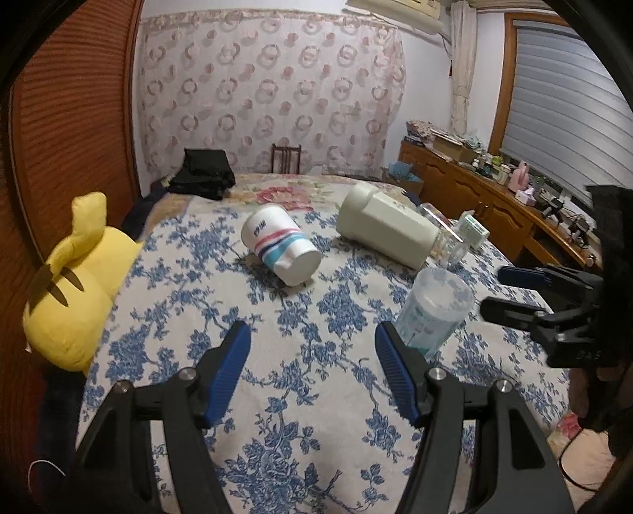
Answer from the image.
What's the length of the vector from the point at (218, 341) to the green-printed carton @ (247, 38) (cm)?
I can't tell, because I don't see any green-printed carton.
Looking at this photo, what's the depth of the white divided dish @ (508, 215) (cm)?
This photo doesn't show any white divided dish.
Is the point at (300, 159) more remote from the camera than the cloth @ (277, 435)?
Yep.
